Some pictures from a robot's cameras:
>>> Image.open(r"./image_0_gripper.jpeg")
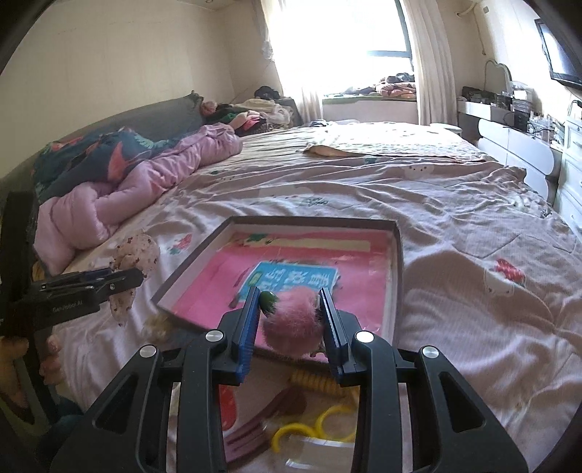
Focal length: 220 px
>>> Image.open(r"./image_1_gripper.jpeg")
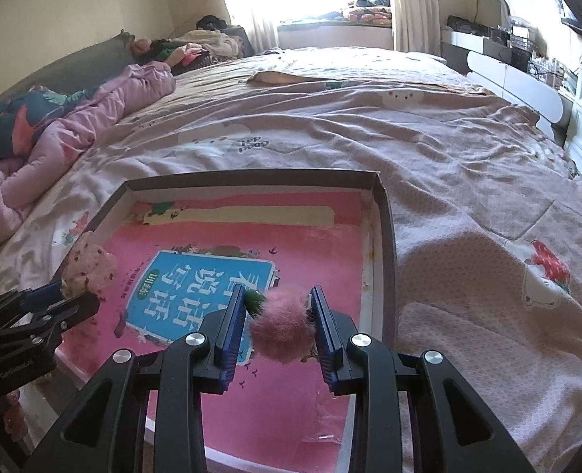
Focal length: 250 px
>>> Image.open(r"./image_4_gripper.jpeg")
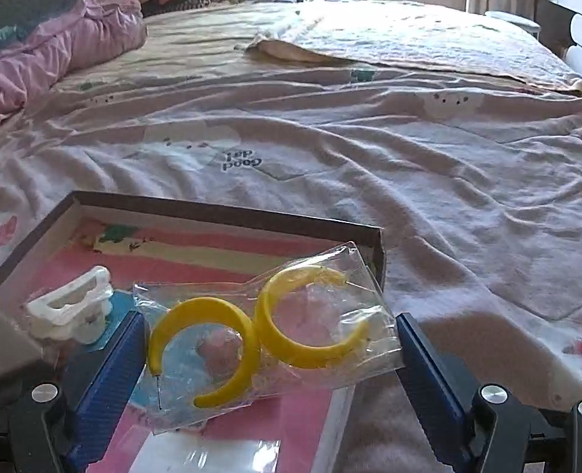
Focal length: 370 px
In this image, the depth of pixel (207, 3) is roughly 1782 millimetres.
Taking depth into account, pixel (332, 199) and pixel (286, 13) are 1142 millimetres apart.
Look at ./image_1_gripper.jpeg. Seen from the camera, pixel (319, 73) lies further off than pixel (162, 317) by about 446 millimetres.
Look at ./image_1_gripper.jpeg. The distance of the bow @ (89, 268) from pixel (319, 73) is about 733 millimetres.
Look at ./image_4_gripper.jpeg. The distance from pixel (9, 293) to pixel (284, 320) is 291 millimetres.
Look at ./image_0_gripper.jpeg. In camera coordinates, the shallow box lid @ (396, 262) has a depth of 256 millimetres.
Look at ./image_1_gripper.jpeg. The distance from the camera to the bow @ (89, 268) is 153 millimetres.
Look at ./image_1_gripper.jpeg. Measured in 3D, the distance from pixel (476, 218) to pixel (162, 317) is 284 millimetres.
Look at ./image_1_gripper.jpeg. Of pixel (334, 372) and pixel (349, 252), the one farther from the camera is pixel (349, 252).
